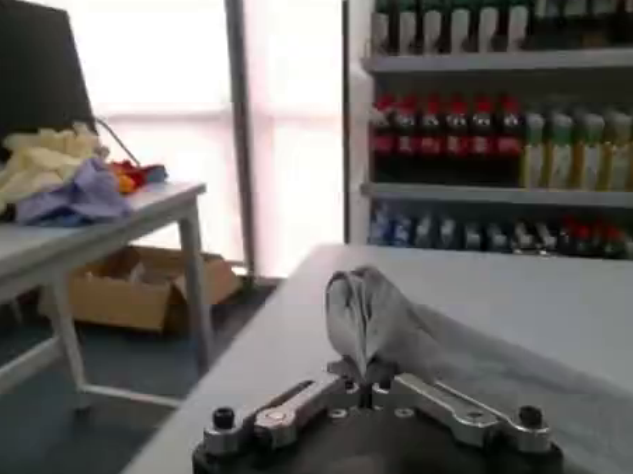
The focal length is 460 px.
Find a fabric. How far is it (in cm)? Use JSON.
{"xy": [84, 202], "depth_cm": 81.9}
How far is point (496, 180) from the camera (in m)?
1.32
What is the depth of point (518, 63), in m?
1.22
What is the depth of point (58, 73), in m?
1.08
